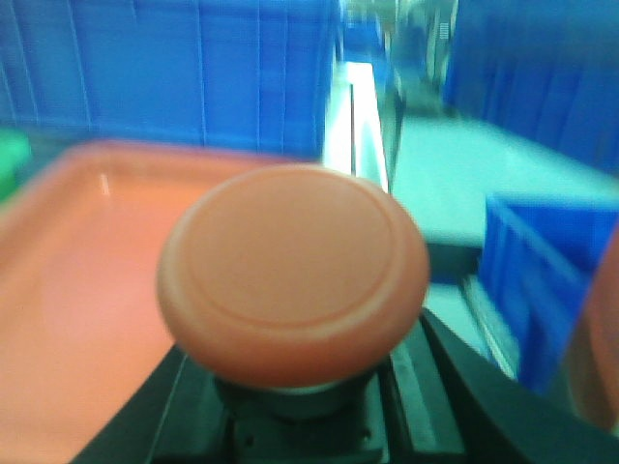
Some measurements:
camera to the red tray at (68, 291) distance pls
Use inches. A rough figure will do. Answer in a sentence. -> Along the camera's viewing axis, the red tray at (68, 291) is 14 inches out.
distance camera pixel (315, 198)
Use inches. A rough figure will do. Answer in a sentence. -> The scene depth at pixel (315, 198) is 3 inches.
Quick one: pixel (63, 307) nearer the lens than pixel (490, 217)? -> yep
